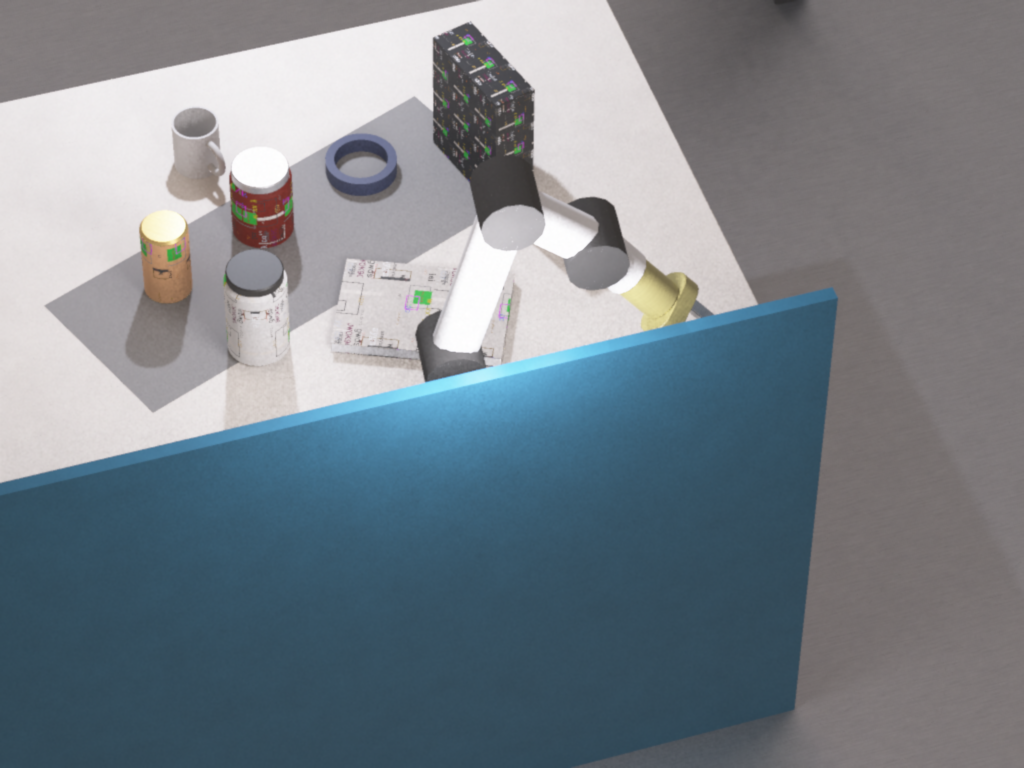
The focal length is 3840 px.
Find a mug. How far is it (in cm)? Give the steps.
Position in the image: (197, 143)
Opposite edges: (191, 106), (202, 178)
Span in the image = sqrt((202 - 191)^2 + (178 - 106)^2) = 73 px
Physical span ≈ 10.2 cm
Distance = focal length * physical span / span in the image = 3840 * 10.2 / 73 = 536.5 cm
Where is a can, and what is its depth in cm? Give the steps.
Position in the image: (165, 256)
Opposite edges: (142, 259), (189, 255)
Span in the image = sqrt((189 - 142)^2 + (259 - 255)^2) = 47 px
Physical span ≈ 6.3 cm
Distance = focal length * physical span / span in the image = 3840 * 6.3 / 47 = 514.7 cm
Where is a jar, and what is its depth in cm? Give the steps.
Position in the image: (261, 198)
Opposite edges: (259, 147), (263, 247)
Span in the image = sqrt((263 - 259)^2 + (247 - 147)^2) = 100 px
Physical span ≈ 13.9 cm
Distance = focal length * physical span / span in the image = 3840 * 13.9 / 100 = 533.8 cm
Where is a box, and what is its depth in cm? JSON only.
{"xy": [479, 101], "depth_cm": 524.2}
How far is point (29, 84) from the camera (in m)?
6.432
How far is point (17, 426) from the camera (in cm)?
508.2
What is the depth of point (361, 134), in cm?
541.8
